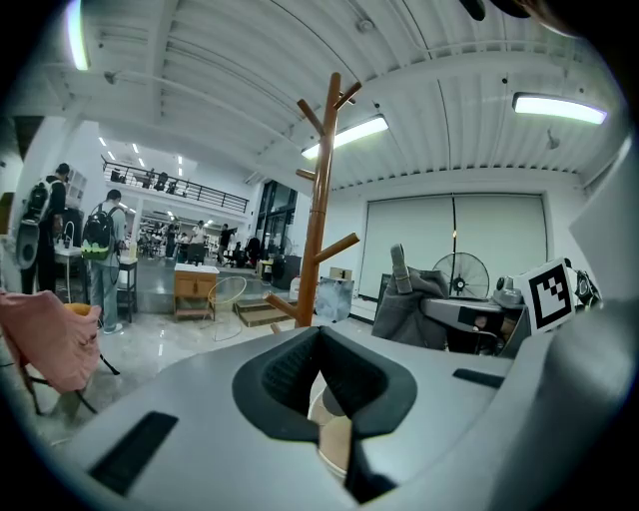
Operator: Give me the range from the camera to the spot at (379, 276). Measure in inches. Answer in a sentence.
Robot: The spot at (379, 276) lies at roughly 134.1 inches from the camera.
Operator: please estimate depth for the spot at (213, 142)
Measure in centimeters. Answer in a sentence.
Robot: Looking through the camera, the spot at (213, 142) is about 206.5 centimeters away.
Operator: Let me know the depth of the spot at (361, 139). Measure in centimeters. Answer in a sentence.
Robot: The range from the camera to the spot at (361, 139) is 208.2 centimeters.
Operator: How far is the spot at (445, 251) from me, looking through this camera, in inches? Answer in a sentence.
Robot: Looking through the camera, the spot at (445, 251) is about 98.5 inches away.
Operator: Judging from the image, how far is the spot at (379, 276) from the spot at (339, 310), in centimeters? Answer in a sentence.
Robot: Measured in 3D, the distance from the spot at (379, 276) to the spot at (339, 310) is 123.6 centimeters.
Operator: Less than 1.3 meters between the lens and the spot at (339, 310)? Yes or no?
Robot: No
